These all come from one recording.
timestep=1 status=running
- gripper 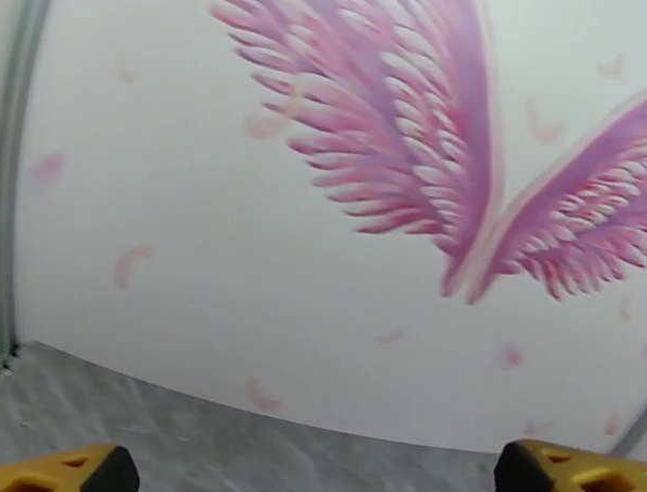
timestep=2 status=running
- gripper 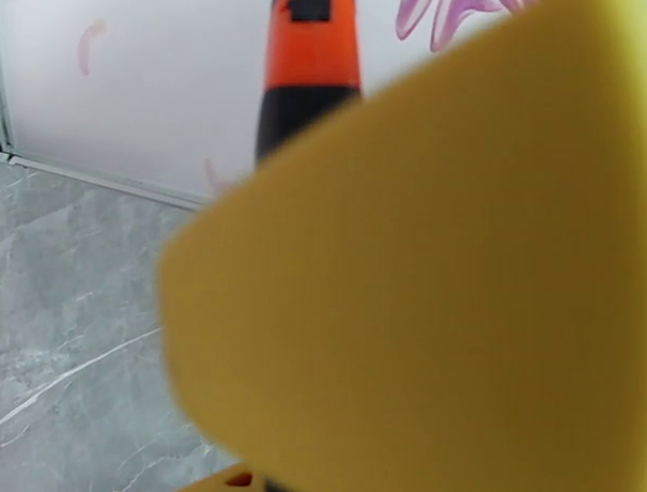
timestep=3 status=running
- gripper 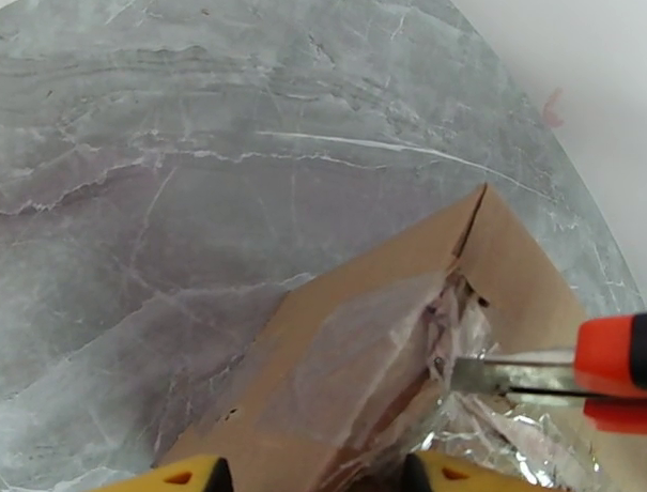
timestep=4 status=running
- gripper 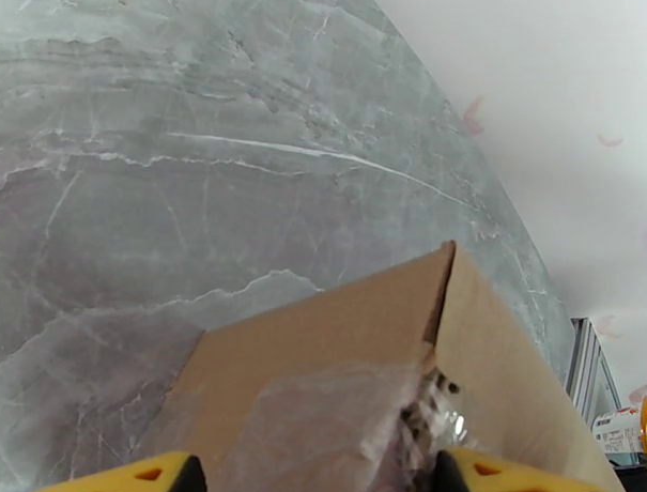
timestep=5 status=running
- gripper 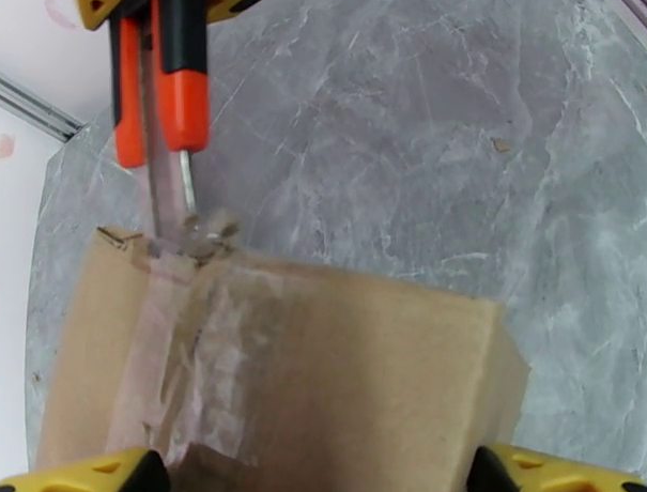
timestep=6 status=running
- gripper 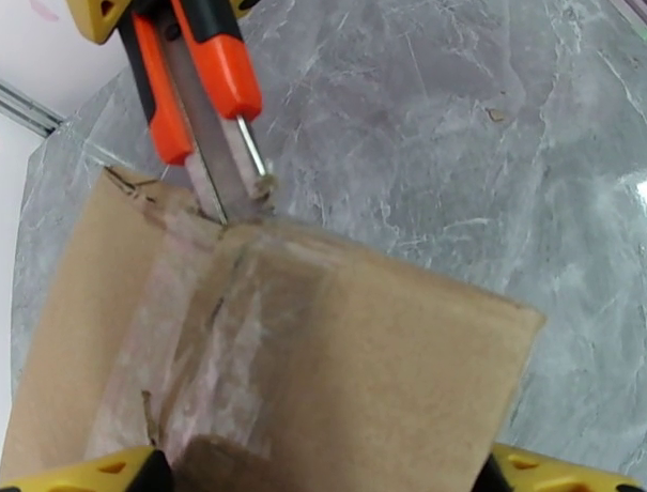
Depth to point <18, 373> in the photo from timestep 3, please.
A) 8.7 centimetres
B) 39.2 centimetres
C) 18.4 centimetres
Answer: C
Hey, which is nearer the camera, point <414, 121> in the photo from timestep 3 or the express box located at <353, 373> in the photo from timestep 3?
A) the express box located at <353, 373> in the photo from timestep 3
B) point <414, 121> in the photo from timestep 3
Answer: A
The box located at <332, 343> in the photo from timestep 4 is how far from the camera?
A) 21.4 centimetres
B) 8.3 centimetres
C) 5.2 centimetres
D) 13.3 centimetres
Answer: D
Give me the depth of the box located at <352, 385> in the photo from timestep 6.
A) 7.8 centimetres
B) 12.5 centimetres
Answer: A
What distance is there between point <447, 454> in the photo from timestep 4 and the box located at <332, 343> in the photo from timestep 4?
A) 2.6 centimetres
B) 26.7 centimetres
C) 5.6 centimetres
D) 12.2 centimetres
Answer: C
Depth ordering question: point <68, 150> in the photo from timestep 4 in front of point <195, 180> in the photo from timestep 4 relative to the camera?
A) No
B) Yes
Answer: B
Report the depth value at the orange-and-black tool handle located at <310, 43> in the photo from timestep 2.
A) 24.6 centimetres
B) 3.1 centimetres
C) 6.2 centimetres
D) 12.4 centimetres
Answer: C
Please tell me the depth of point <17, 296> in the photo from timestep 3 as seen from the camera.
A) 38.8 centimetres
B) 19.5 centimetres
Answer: B
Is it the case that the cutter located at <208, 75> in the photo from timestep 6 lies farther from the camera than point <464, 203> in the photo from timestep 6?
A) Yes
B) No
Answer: B
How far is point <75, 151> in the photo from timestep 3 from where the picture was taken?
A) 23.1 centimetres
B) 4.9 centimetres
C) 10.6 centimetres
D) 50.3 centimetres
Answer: A
